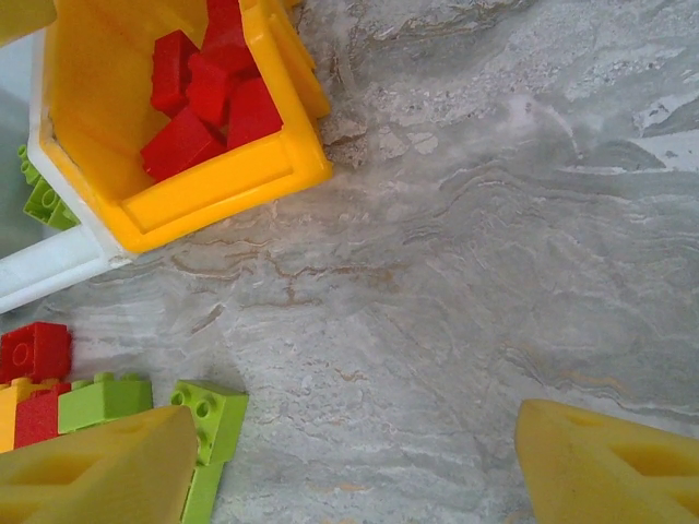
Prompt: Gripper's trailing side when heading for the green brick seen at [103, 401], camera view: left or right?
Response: right

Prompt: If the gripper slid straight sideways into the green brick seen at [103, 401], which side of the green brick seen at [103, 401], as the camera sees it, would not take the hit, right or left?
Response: left

